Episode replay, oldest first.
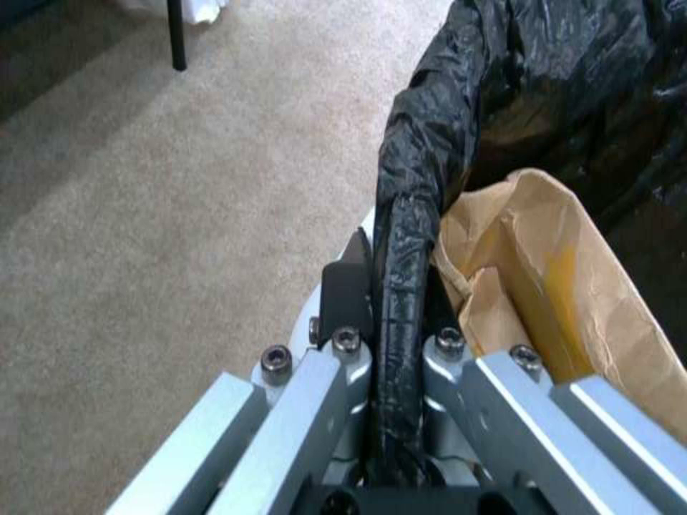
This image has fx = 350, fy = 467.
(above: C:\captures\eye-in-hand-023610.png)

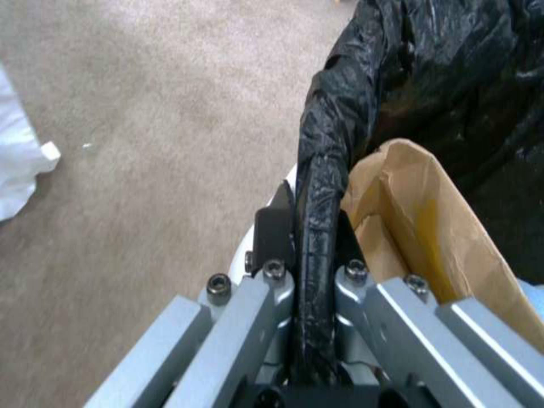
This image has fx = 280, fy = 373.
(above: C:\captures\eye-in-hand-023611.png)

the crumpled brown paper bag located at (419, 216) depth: 15.8 cm
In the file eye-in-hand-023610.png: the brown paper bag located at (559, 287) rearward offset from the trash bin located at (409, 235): 5.2 cm
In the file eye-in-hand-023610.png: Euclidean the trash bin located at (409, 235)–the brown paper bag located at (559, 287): 9.1 cm
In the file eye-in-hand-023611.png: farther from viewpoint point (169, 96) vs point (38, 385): point (169, 96)
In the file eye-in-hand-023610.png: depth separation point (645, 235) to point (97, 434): 20.4 cm
